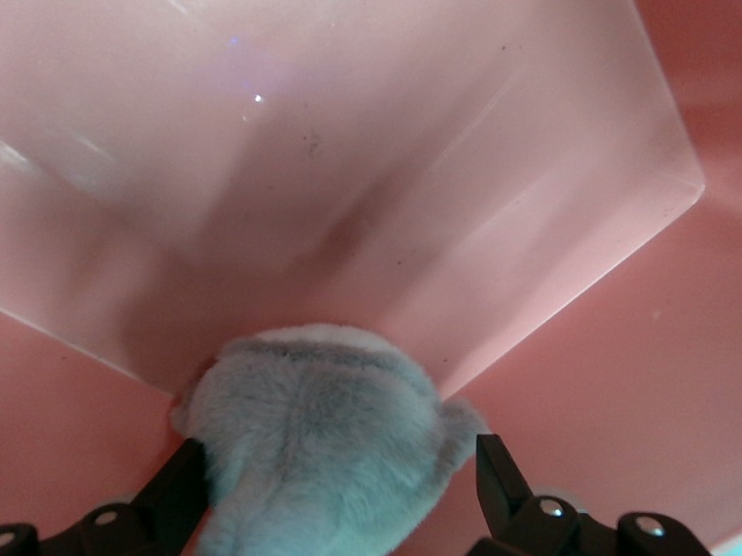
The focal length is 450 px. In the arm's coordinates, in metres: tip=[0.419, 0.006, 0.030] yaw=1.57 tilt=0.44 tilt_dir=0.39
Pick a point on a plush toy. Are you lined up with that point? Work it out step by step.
Plush toy: at (333, 443)
Going straight down, the gripper lands at: (344, 442)
Offset right in the image ≈ -0.005 m
Offset up in the image ≈ 0.023 m
Image right, in the arm's axes = (cos(yaw), sin(yaw)) = (cos(1.57), sin(1.57)) = (0.001, 1.000)
Image up, in the arm's axes = (-sin(yaw), cos(yaw)) = (-1.000, 0.001)
Move = offset right × image right + offset up × image up = -0.005 × (0.001, 1.000) + 0.023 × (-1.000, 0.001) = (-0.023, -0.005) m
Goal = tip + move = (0.419, 0.006) + (-0.023, -0.005) = (0.396, 0.001) m
Length of the move = √((-0.023)² + (-0.005)²) = 0.024 m
Lined up (within 0.02 m)? 0.024 ≥ 0.02, so no
